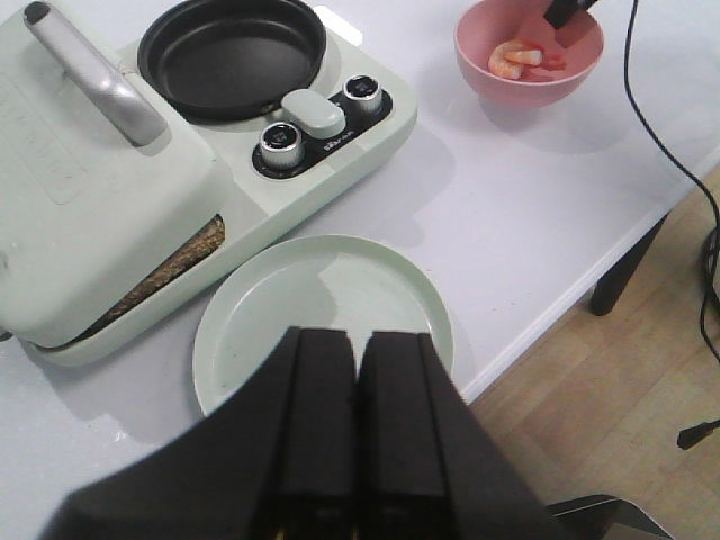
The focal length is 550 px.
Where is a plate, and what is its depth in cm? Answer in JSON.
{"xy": [349, 284], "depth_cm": 43.2}
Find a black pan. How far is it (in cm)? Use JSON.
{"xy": [223, 59], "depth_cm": 51.5}
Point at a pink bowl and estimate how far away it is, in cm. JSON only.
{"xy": [491, 23], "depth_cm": 54.9}
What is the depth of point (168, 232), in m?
0.344
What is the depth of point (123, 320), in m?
0.366
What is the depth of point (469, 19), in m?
0.533
